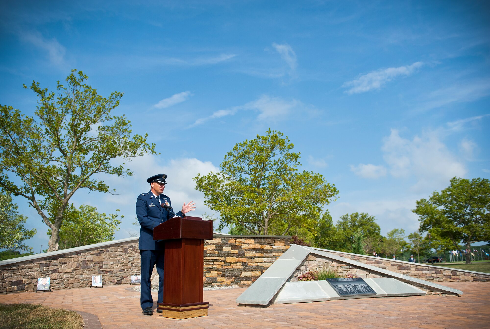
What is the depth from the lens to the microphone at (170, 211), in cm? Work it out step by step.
Opposite edges: (162, 204), (180, 216)
Actual size across the line of sight ≈ 31.2 cm
Size in the image = √((180 − 162)² + (216 − 204)²) = 22 px
Focal length ≈ 320 px
Depth = focal length × actual size ÷ size in the image = 320 × 31.2 ÷ 22 = 453.8 cm
